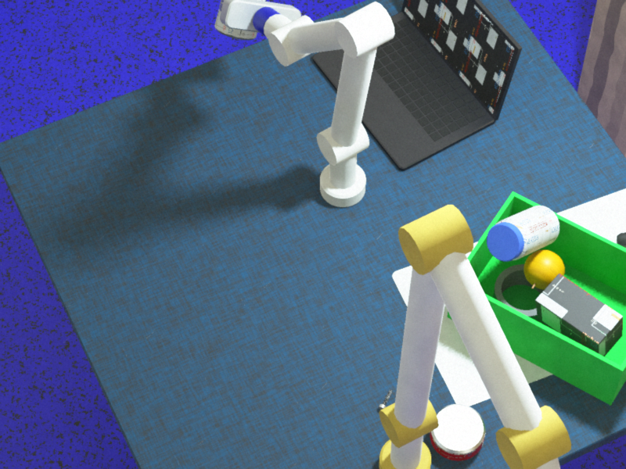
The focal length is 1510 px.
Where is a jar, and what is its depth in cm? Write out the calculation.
Pixel: (523, 234)
Edge pixels: (514, 215), (531, 252)
Size in the image = √((531 - 514)² + (252 - 215)²) = 41 px
Actual size ≈ 6.4 cm
Depth = focal length × actual size / size in the image = 1510 × 6.4 / 41 = 235.7 cm
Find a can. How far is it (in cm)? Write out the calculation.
Pixel: (458, 432)
Edge pixels: (450, 459), (466, 405)
Size in the image = √((466 - 450)² + (459 - 405)²) = 56 px
Actual size ≈ 8.8 cm
Depth = focal length × actual size / size in the image = 1510 × 8.8 / 56 = 237.3 cm
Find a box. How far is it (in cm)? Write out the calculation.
Pixel: (579, 316)
Edge pixels: (542, 292), (616, 342)
Size in the image = √((616 - 542)² + (342 - 292)²) = 89 px
Actual size ≈ 13.9 cm
Depth = focal length × actual size / size in the image = 1510 × 13.9 / 89 = 235.8 cm
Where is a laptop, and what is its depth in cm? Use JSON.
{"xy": [433, 78], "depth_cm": 273.9}
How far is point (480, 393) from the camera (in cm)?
241.4
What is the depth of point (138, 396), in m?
2.421
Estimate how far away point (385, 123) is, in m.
2.689
